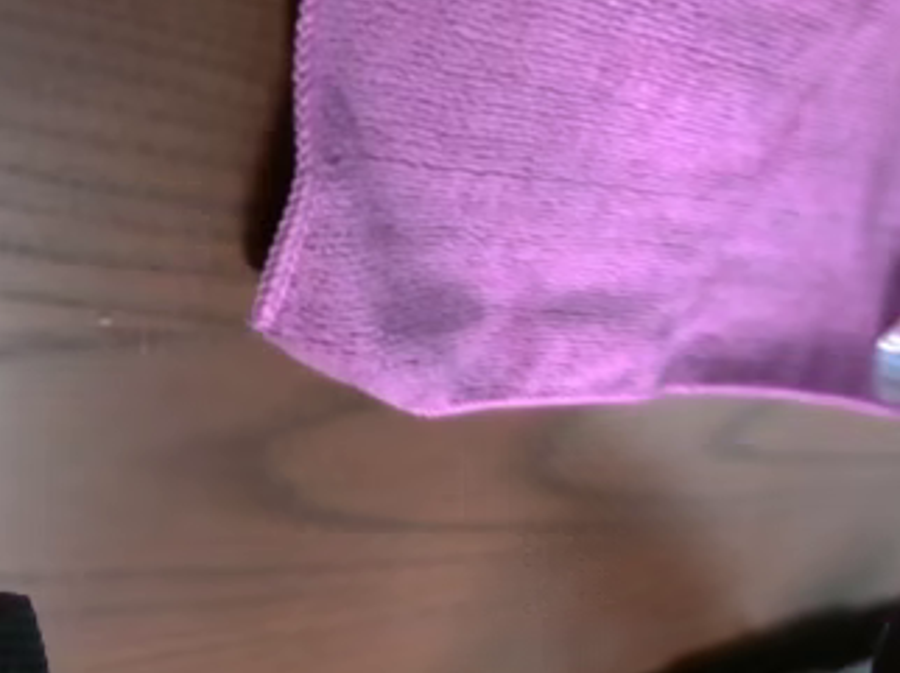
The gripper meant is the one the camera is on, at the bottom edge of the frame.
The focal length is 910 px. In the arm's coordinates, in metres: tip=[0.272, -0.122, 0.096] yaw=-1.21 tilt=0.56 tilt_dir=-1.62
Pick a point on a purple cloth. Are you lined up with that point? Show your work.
Purple cloth: pixel (736, 65)
Going straight down, the gripper lands at: (153, 182)
Error right in the image ≈ 0.140 m
Error up in the image ≈ -0.003 m
Image right, in the arm's axes = (cos(yaw), sin(yaw)) = (cos(-1.21), sin(-1.21)) = (0.353, -0.936)
Image up, in the arm's axes = (-sin(yaw), cos(yaw)) = (0.936, 0.353)
Move = error right · image right + error up · image up = 0.140 · (0.353, -0.936) + (-0.003) · (0.936, 0.353) = (0.047, -0.132) m
New position = tip + move = (0.272, -0.122) + (0.047, -0.132) = (0.319, -0.254) m
Length of the move = √(0.047² + (-0.132)²) = 0.140 m
Lined up (within 0.02 m)? 0.140 ≥ 0.02, so no
